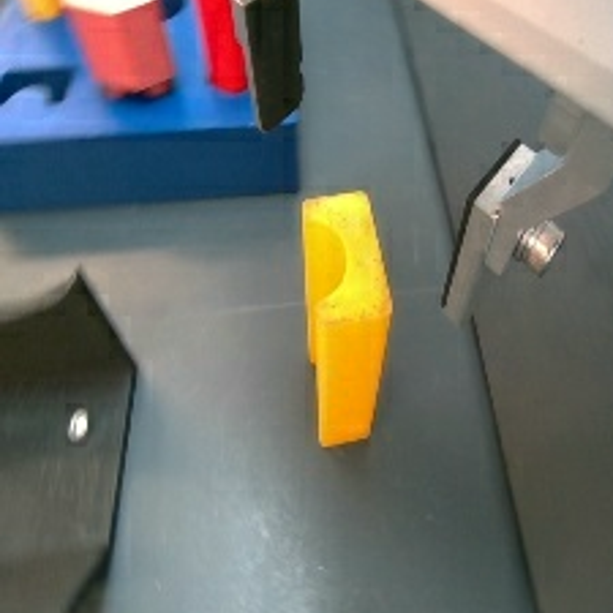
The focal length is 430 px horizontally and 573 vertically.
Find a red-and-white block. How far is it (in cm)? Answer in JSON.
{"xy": [115, 6], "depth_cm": 24.6}
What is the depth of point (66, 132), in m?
0.27
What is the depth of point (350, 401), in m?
0.20
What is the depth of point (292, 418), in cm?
24.4
